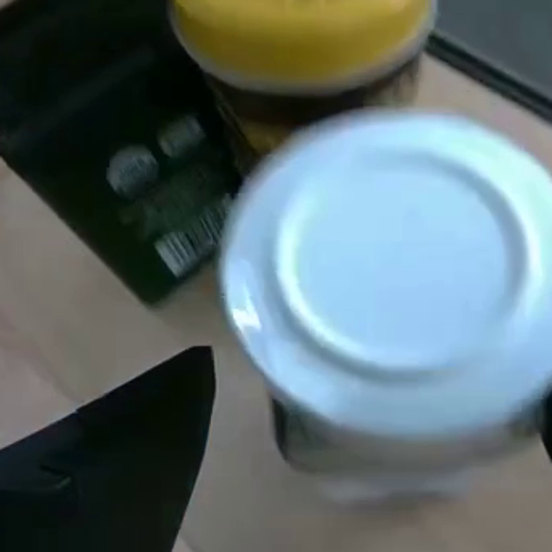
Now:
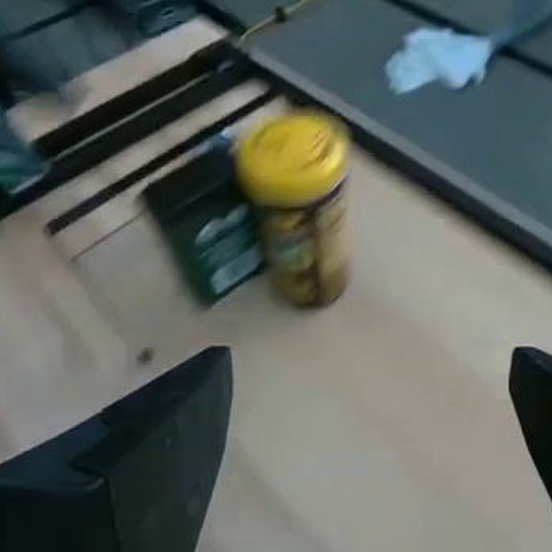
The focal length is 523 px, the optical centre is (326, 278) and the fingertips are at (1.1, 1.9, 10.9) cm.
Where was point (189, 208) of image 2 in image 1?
[78, 120]
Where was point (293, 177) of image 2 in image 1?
[306, 14]
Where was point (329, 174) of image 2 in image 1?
[393, 13]
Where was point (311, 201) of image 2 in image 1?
[351, 82]
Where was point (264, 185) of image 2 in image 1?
[239, 36]
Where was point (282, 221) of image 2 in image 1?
[279, 132]
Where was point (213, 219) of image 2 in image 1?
[131, 147]
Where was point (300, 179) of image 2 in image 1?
[323, 17]
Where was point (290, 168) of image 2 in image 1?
out of view
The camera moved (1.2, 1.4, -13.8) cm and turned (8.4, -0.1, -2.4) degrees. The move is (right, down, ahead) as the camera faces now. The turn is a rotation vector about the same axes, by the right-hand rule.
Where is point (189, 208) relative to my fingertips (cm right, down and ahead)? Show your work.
In image 1: (78, 120)
Lens distortion: small
Without the rotation = (78, 120) rotated by (-8.4, 0.1, 2.4) degrees = (92, 191)
Disparity in x = 92 - 189 = -97 px
Pixels from centre = 92 - 326 = -234 px
Depth = (focal length × move right - pixels from centre × move ahead) / disparity = (523 × 1.2 - (-234) × (-13.8)) / (-97) = (627.6 - 3229.2) / (-97) = -2601.6 / (-97) = 26.8 cm
Right of the camera = (x - centre x) × depth / focal length = (189 - 326) × 26.8 / 523 = -7.0 cm
Down from the camera = (y - centre y) × depth / focal length = (208 - 278) × 26.8 / 523 = -3.6 cm
From the fingertips = (right, down, depth) - fingertips = (-7.0, -3.6, 26.8) - (1.1, 1.9, 10.9) = (-8.1, -5.5, 15.9) cm
Is that point where the fingertips would close? no
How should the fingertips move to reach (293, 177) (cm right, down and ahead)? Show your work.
In image 1: (306, 14)
Lens distortion: small
Without the rotation = (306, 14) rotated by (-8.4, 0.1, 2.4) degrees = (317, 104)
Disparity in y = 104 - 177 = -73 px
Pixels from centre = 104 - 278 = -174 px
Depth = (focal length × move down - pixels from centre × move ahead) / disparity = (523 × 1.4 - (-174) × (-13.8)) / (-73) = (732.2 - 2401.2) / (-73) = -1669 / (-73) = 22.9 cm
Right of the camera = (x - centre x) × depth / focal length = (293 - 326) × 22.9 / 523 = -1.4 cm
Down from the camera = (y - centre y) × depth / focal length = (177 - 278) × 22.9 / 523 = -4.4 cm
From the fingertips = (right, down, depth) - fingertips = (-1.4, -4.4, 22.9) - (1.1, 1.9, 10.9) = (-2.5, -6.3, 12.0) cm
Is that point where the fingertips would close? no
